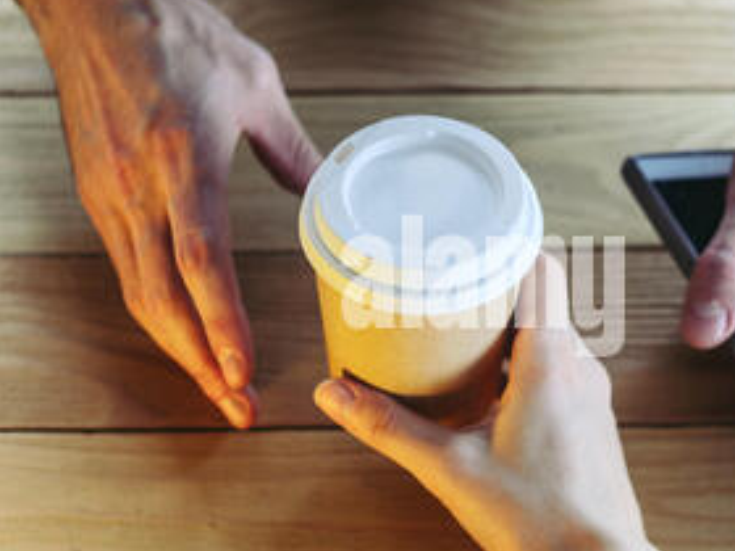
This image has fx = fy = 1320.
Width of the takeaway cup at column 421, row 261 please.
=> Best guess: 3.1 inches.
How far away does the takeaway cup at column 421, row 261 sit from the point where this was shot?
=> Maybe 17.5 inches.
